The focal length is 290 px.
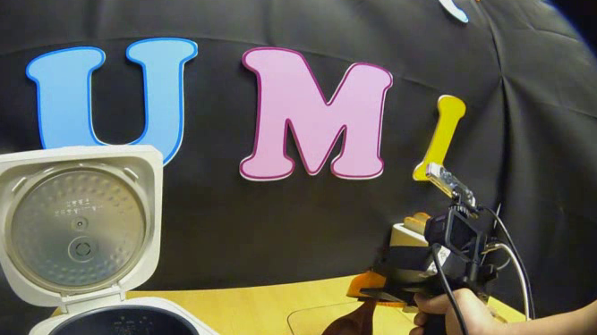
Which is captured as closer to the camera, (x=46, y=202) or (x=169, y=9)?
(x=46, y=202)

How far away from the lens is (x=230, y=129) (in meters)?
0.556

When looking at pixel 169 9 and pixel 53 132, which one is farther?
pixel 169 9

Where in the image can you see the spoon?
[350, 329]

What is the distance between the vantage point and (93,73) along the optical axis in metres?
0.421

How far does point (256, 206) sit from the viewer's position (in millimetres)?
616

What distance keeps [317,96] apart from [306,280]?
21.38 inches

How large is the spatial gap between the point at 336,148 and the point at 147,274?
0.488 metres

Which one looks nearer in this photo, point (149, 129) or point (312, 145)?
point (149, 129)

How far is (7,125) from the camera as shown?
1.147 ft

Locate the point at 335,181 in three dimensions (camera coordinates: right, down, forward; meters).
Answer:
(0.087, 0.035, 0.674)

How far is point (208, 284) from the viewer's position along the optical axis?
62.8 cm

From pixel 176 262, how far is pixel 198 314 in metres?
0.149

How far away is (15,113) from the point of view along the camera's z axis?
0.355m

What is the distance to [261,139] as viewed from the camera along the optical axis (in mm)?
581

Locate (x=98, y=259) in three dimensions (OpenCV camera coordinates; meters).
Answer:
(-0.276, 0.142, 0.310)

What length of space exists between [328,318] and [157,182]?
512mm

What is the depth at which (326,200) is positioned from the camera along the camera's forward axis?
2.226 ft
